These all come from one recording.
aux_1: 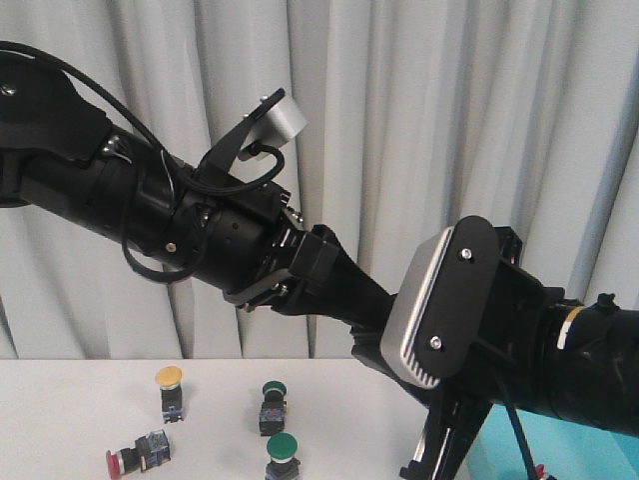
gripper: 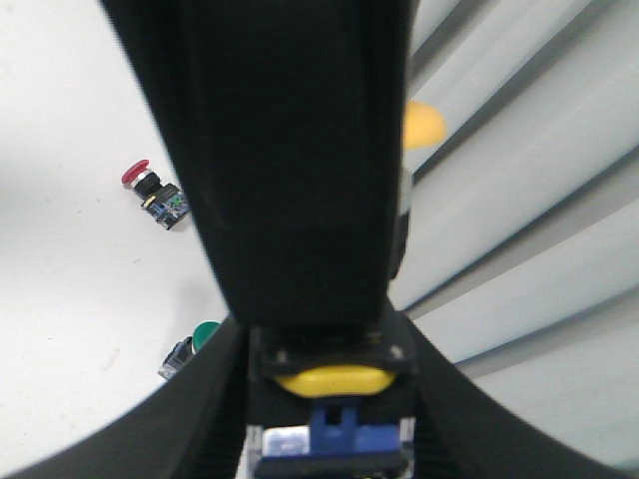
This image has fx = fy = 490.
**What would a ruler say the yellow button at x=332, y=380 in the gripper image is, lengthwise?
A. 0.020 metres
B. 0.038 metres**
A. 0.020 metres

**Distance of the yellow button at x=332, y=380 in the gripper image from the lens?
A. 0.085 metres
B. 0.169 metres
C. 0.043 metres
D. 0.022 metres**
A. 0.085 metres

